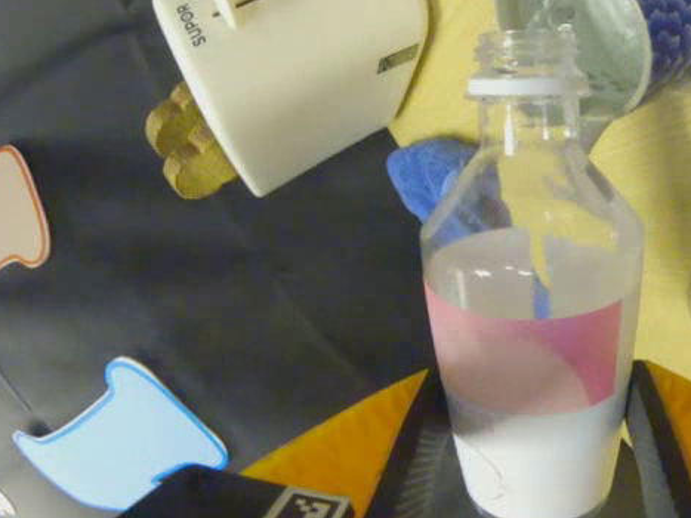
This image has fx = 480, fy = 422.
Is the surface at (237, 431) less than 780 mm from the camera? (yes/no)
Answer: Yes.
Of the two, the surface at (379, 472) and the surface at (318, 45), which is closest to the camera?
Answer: The surface at (379, 472).
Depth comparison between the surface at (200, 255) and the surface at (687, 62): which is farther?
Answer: The surface at (200, 255).
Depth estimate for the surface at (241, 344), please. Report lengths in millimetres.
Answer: Around 451 mm.
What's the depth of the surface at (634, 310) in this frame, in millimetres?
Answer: Around 104 mm.
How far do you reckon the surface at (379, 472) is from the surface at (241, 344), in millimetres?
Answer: Around 370 mm.
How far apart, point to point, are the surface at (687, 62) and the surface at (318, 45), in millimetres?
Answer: Around 219 mm.
